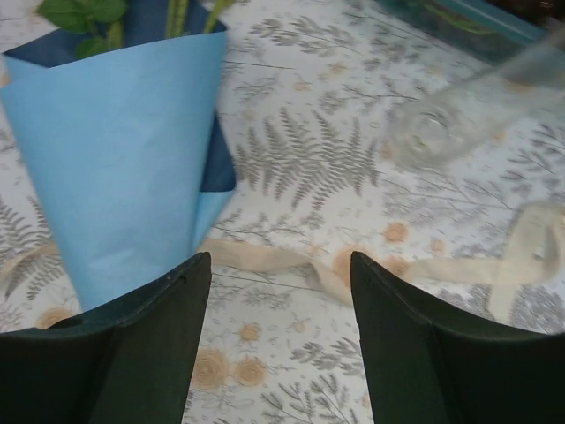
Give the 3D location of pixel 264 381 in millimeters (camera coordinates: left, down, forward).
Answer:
(18, 160, 335)

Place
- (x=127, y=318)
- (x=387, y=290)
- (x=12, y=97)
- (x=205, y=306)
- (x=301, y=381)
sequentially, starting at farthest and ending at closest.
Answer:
(x=301, y=381), (x=12, y=97), (x=205, y=306), (x=387, y=290), (x=127, y=318)

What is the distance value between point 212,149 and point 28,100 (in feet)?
0.48

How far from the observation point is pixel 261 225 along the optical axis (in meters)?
0.34

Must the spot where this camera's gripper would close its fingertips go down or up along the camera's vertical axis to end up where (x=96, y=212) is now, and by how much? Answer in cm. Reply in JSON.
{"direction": "up", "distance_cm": 2.2}

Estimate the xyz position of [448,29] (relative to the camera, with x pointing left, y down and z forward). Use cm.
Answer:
(-16.3, -18.3, 33.7)

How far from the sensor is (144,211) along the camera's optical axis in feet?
0.88

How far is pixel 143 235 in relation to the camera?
0.27 metres

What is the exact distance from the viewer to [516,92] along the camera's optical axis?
35.2 cm

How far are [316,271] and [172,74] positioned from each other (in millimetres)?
213

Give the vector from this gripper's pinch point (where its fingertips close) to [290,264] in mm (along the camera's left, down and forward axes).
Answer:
(-9, 28, 189)

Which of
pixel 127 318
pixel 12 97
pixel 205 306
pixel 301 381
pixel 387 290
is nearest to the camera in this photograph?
pixel 127 318

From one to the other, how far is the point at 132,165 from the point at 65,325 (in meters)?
0.21

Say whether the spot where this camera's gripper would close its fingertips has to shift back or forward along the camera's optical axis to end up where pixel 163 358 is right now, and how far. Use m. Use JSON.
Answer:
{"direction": "back", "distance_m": 0.057}

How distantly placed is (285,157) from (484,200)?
0.21 metres

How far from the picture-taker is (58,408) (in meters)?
0.06

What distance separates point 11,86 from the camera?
9.66 inches

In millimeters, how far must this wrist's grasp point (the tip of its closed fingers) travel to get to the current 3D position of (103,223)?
178

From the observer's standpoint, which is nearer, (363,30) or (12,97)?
(12,97)

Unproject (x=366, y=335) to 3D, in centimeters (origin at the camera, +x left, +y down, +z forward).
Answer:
(-2.9, 4.2, 12.1)

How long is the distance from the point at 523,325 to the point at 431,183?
0.567ft

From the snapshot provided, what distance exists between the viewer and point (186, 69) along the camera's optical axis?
25.7 centimetres

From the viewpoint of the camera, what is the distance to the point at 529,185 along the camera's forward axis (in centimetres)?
35.1

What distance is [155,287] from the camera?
10.1 centimetres

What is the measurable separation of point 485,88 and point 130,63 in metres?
0.33

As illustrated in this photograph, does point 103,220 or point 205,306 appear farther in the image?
point 103,220

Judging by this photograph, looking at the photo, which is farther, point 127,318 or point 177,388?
point 177,388
